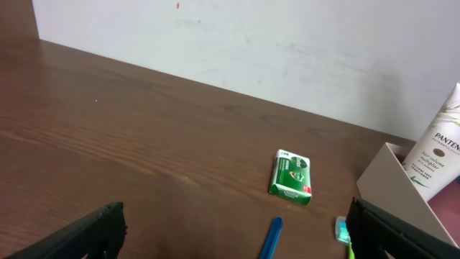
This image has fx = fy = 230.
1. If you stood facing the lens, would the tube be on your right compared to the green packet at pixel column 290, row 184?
No.
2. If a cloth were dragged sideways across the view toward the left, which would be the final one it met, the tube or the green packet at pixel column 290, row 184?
The green packet.
